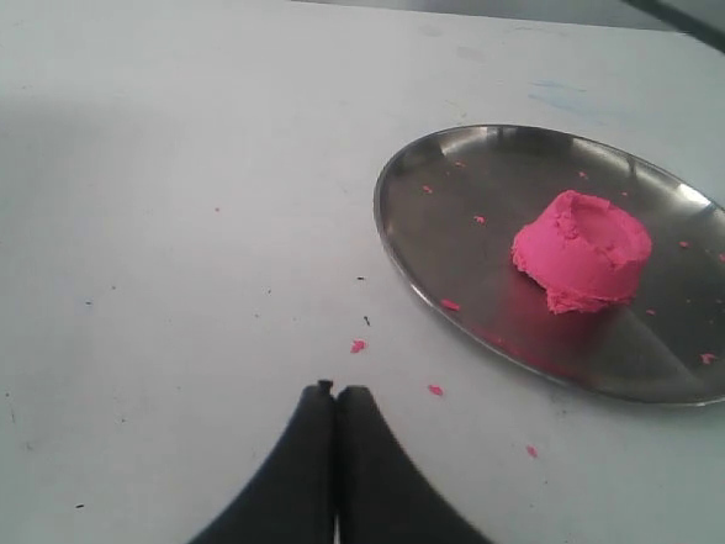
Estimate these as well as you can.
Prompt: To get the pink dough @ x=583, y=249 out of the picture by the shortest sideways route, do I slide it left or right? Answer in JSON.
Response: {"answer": "right"}

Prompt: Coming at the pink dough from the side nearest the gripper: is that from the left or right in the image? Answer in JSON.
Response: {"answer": "left"}

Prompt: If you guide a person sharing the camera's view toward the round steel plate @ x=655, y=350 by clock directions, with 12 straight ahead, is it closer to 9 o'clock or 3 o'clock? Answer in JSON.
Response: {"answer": "3 o'clock"}

